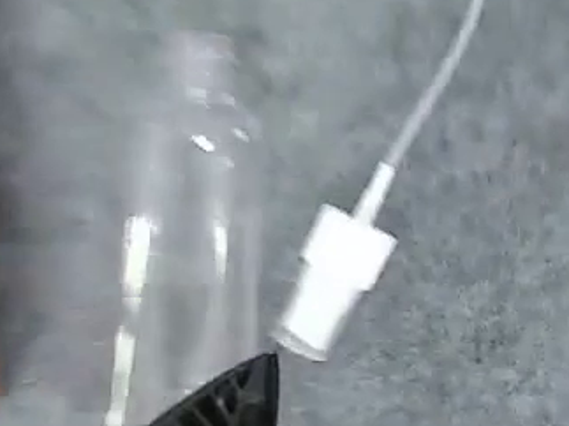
camera depth of the bottle @ (178, 238) (centimetres) = 24.9
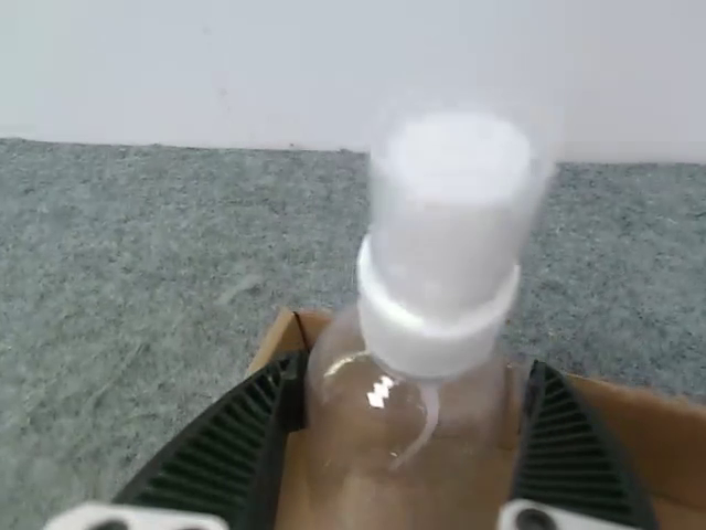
camera depth of point (669, 151) (centimetres) = 30.3
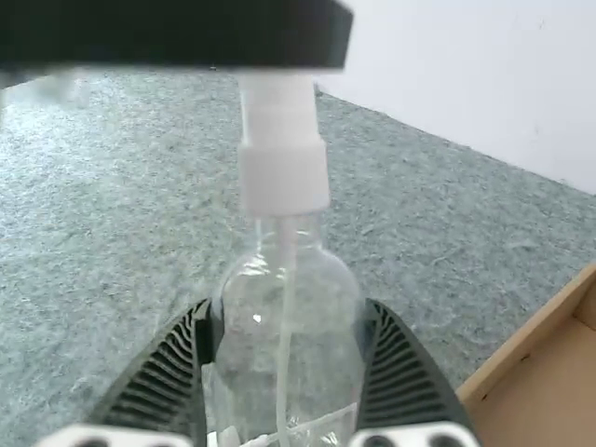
camera depth of point (517, 58) (centimetres) = 45.0
